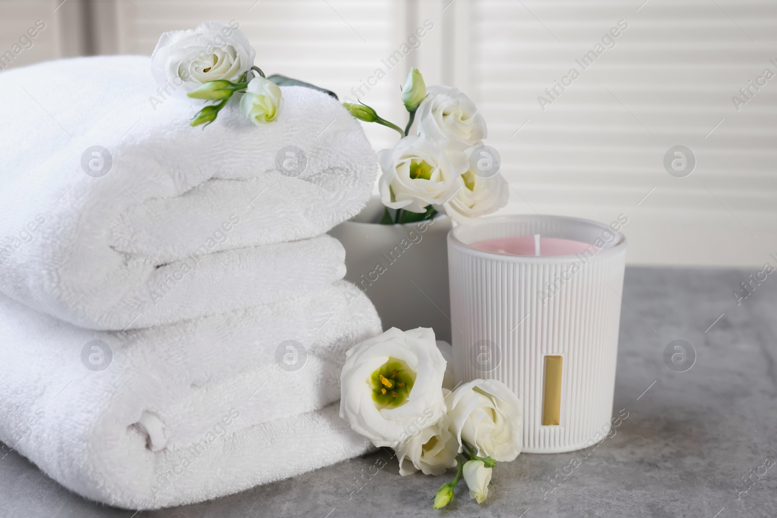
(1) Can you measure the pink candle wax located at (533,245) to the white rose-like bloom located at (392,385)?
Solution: 10.3 cm
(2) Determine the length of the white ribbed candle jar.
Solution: 11.2 cm
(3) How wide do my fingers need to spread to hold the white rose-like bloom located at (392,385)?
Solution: 5.4 cm
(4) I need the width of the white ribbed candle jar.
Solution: 8.0 cm
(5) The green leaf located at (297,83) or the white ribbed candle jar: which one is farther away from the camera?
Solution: The green leaf
